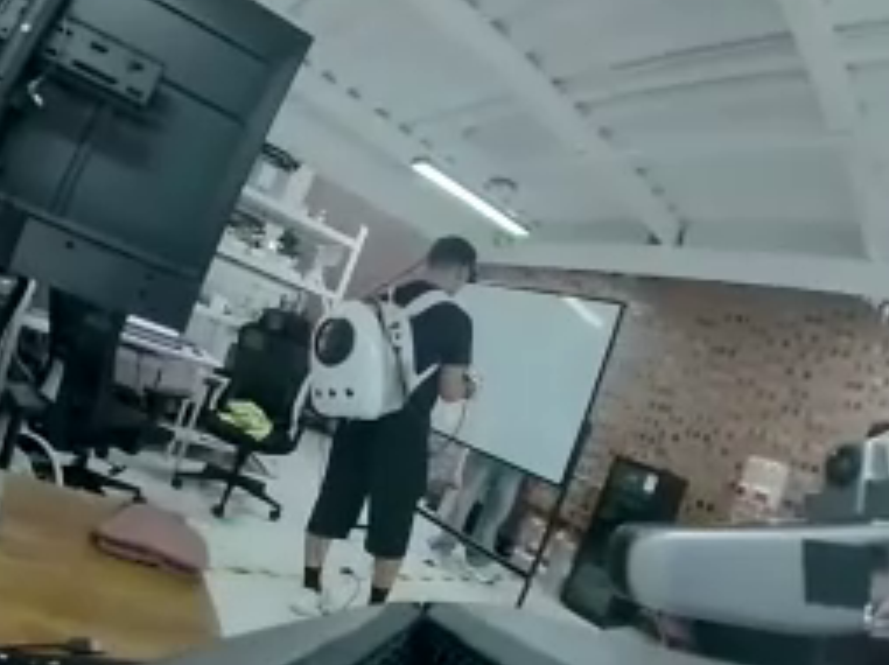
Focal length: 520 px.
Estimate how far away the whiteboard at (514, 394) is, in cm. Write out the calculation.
Actual size ≈ 84.6 cm
Endpoints: (497, 455), (543, 294)
Size in the image = √((543 − 497)² + (455 − 294)²) = 167 px
Distance = focal length × actual size ÷ size in the image = 520 × 84.6 ÷ 167 = 263.4 cm
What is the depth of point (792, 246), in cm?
327.0
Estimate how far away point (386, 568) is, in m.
2.12
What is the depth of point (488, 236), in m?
4.98
